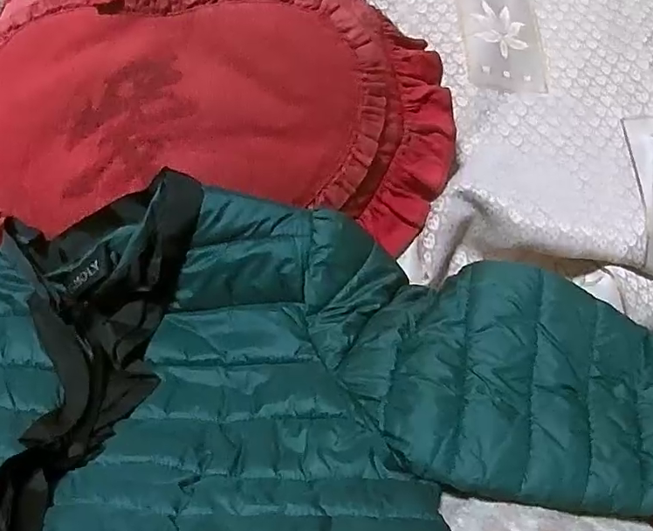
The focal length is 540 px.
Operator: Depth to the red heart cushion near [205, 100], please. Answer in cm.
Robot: ~40.0 centimeters
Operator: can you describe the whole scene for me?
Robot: a green puffy jacket with a black collar is spread out across the lower part of the view, with one sleeve reaching to the right. above it on the left is a red item with ruffled edges and a darker patch on it. they're both lying on a pale textured fabric with a white flower design near the top.
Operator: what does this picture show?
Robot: a dark green quilted jacket with black trim lies next to a red ruffled cushion on a whitish patterned cover.
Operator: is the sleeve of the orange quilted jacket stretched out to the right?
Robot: the sleeve does stretch out to the right, but the jacket is dark green, not orange.
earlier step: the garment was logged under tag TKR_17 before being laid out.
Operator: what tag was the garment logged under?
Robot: tag TKR_17
